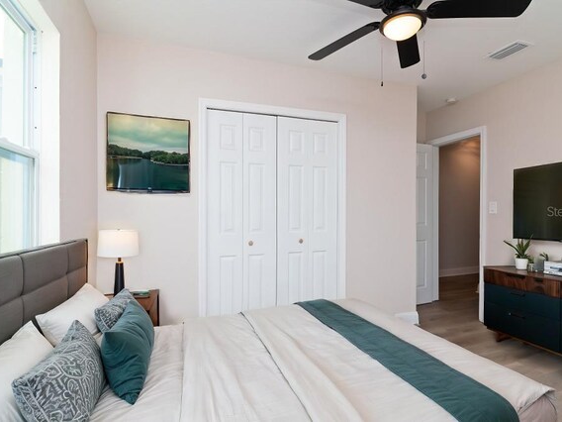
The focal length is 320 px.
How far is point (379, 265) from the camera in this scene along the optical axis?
3.64 metres

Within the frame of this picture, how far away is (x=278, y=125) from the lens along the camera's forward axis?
3.31 metres

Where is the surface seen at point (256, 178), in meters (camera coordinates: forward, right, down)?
(3.22, -0.24, -0.33)

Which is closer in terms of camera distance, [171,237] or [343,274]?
[171,237]

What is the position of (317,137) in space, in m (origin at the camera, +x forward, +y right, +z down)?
(3.45, 0.40, -0.81)

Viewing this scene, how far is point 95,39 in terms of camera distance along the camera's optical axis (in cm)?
270

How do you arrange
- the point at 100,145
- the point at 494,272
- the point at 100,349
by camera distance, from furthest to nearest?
the point at 494,272
the point at 100,145
the point at 100,349

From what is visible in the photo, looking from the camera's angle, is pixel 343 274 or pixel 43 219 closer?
pixel 43 219

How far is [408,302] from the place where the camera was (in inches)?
147

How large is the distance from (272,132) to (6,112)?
213cm

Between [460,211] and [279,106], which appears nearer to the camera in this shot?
[279,106]

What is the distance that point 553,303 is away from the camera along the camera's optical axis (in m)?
2.68

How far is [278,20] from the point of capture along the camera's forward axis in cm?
251

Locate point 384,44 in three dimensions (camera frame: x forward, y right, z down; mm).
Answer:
(2816, 934, -1502)

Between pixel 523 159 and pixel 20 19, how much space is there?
4.45m

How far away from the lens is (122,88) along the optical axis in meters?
2.80

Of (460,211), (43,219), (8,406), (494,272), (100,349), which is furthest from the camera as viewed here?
(460,211)

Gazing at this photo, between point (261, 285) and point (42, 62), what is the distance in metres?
2.45

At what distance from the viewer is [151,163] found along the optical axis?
2859 mm

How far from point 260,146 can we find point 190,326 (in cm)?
193

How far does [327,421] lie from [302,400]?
0.47 ft

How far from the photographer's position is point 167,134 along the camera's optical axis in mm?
2899

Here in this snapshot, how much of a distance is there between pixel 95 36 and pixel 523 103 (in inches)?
170
